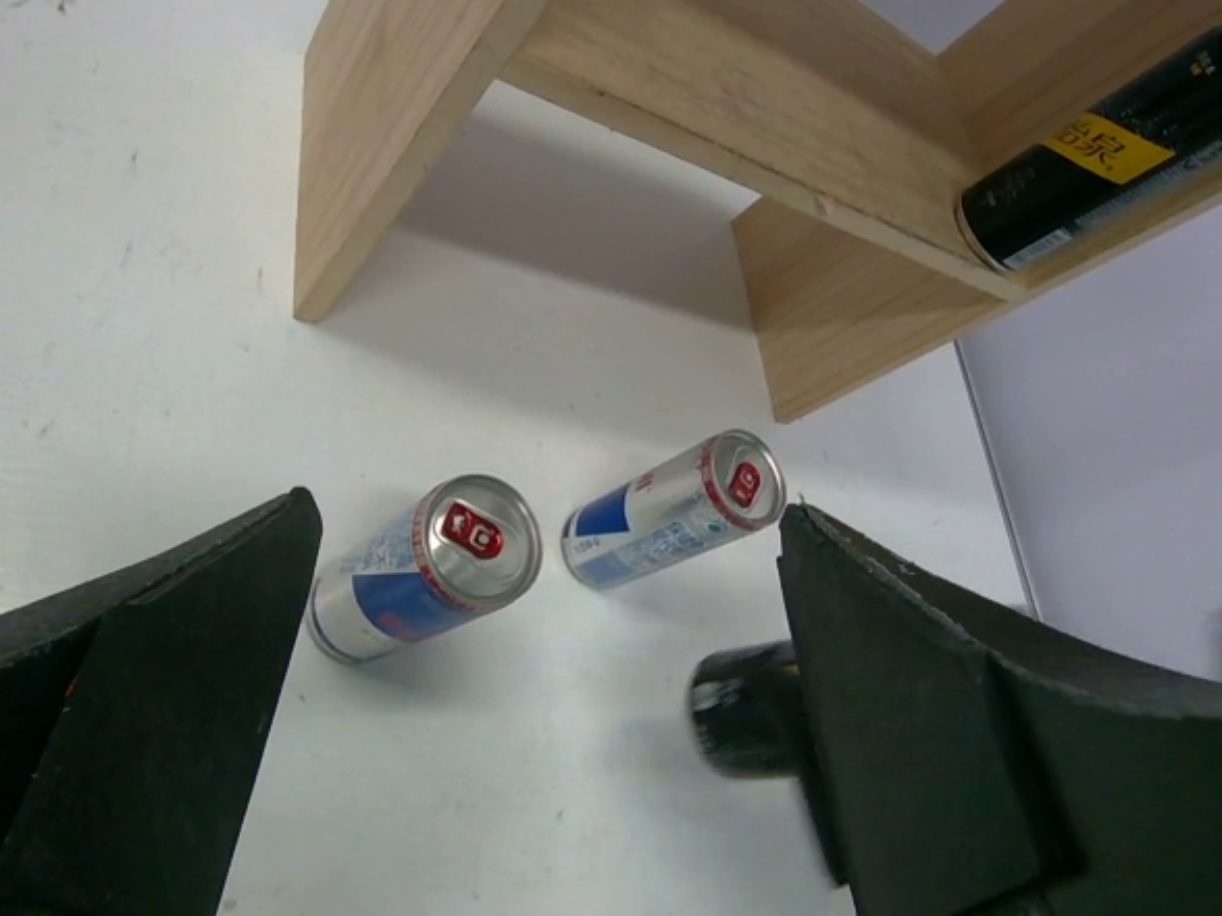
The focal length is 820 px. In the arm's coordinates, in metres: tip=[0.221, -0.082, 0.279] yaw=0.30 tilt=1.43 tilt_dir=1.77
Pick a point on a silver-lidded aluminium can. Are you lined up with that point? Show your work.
Silver-lidded aluminium can: at (459, 556)
Going straight down, the gripper lands at: (196, 716)
Gap right in the picture ~ 0.053 m
Gap up in the picture ~ 0.045 m
Picture right, in the arm's axes = (cos(yaw), sin(yaw)) = (cos(0.30), sin(0.30)) = (0.955, 0.296)
Picture up, in the arm's axes = (-sin(yaw), cos(yaw)) = (-0.296, 0.955)
Move = gap right * picture right + gap up * picture up = 0.053 * (0.955, 0.296) + 0.045 * (-0.296, 0.955) = (0.037, 0.059) m
Goal = tip + move = (0.221, -0.082) + (0.037, 0.059) = (0.258, -0.023) m
Length of the move = sqrt(0.037**2 + 0.059**2) = 0.070 m
Lined up (within 0.02 m)? 0.070 >= 0.02, so no
